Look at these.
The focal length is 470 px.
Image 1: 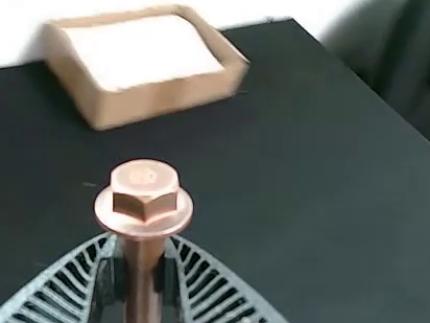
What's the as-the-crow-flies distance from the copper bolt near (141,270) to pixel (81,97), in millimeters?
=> 380mm
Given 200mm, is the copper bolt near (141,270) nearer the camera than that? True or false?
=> True
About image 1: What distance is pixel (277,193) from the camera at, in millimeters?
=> 489mm
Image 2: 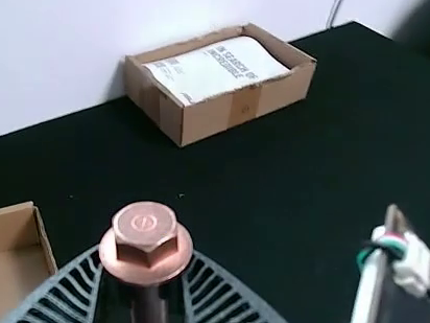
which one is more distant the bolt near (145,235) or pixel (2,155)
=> Pixel (2,155)
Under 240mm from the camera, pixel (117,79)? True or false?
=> False
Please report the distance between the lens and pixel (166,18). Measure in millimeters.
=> 532mm
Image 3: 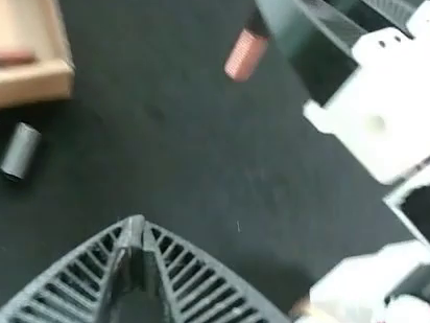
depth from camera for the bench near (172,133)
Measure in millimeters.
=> 348mm
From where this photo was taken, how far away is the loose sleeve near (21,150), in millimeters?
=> 310mm
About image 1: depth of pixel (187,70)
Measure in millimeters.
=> 518mm
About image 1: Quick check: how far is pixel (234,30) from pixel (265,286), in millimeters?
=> 412mm
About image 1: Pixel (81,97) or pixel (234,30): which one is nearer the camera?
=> Pixel (81,97)
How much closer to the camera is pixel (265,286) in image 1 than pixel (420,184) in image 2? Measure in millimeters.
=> 84mm
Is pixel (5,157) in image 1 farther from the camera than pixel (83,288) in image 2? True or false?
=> True
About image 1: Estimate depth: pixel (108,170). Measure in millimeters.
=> 438mm
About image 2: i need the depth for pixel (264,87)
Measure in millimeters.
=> 517mm
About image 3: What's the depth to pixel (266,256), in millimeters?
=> 335mm
